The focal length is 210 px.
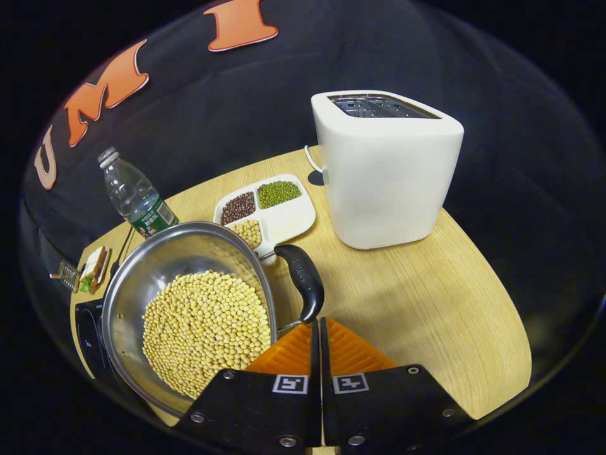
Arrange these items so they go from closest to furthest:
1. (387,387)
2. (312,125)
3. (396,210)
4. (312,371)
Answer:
(387,387), (312,371), (396,210), (312,125)

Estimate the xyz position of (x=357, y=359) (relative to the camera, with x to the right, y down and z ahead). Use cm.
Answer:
(2.6, 7.1, 7.8)

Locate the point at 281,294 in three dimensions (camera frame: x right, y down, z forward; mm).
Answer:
(-24, 81, 212)

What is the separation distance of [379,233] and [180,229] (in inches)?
9.20

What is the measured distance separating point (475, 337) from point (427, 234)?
0.15 meters

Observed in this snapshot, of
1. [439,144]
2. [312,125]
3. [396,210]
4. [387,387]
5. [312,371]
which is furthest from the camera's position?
[312,125]

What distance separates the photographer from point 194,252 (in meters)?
0.24

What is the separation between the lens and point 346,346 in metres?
0.09

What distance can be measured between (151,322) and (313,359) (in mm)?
248

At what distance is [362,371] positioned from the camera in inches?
2.64

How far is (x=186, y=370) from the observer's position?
0.15 m

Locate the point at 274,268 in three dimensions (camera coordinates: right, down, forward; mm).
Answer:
(-33, 53, 239)

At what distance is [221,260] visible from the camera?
9.17 inches

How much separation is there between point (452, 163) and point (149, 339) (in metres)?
0.40

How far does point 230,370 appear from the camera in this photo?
61 mm

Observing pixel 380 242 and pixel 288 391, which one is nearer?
pixel 288 391

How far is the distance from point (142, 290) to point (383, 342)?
31.4 centimetres

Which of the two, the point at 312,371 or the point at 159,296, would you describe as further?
the point at 159,296

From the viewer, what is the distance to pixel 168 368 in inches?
5.86

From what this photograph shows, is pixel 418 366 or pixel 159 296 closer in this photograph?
pixel 418 366

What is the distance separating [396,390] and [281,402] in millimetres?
40

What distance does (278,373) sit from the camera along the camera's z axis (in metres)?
0.07

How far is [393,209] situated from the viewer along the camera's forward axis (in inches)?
7.15
